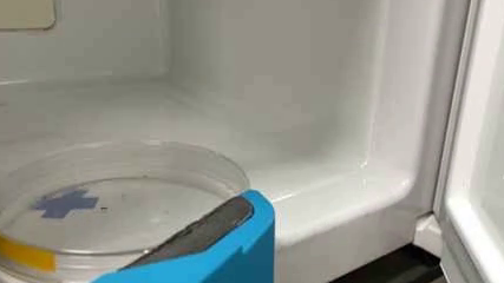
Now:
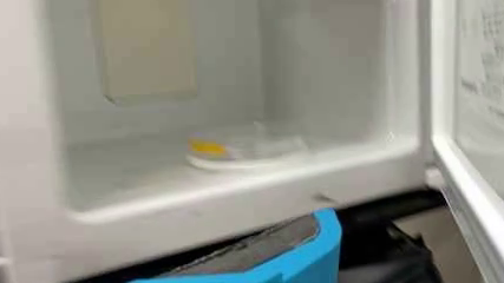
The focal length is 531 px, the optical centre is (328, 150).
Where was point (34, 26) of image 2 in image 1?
out of view
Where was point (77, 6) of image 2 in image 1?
out of view
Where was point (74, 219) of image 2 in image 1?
out of view
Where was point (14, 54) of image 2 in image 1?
out of view
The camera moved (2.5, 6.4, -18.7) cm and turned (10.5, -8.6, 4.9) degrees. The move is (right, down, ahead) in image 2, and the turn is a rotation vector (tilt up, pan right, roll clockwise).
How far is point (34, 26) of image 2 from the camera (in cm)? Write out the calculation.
Match in image 1: out of view, so can't triangulate
Depth by eye: about 27.1 cm
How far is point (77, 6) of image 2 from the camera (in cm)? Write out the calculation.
Match in image 1: out of view, so can't triangulate
Depth by eye: about 53.4 cm
